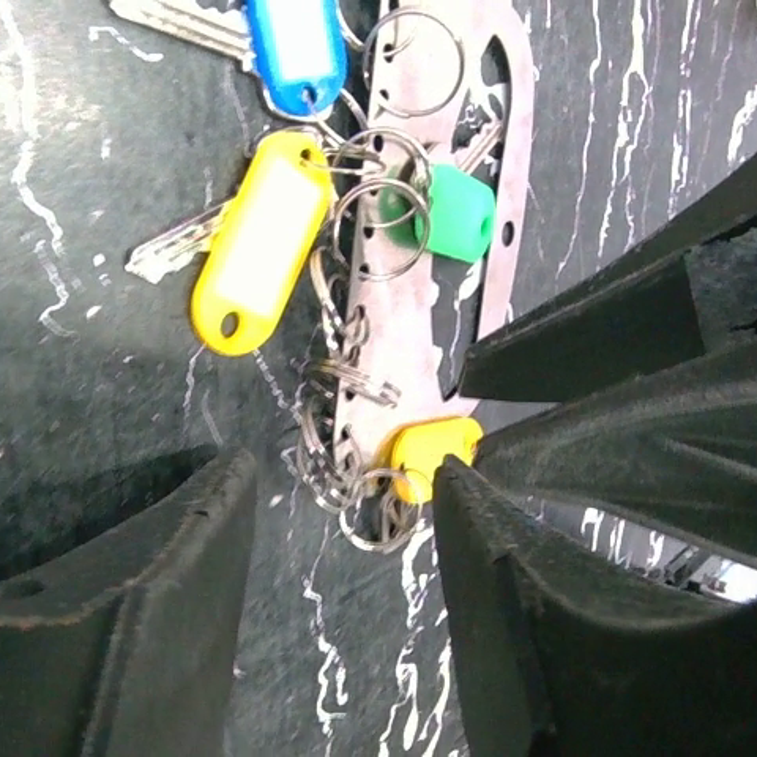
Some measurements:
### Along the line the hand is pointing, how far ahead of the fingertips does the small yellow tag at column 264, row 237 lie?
3.3 centimetres ahead.

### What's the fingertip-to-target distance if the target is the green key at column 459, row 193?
It's 8.3 centimetres.

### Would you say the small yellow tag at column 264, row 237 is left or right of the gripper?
Left for the small yellow tag at column 264, row 237.

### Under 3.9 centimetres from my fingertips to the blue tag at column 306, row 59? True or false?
false

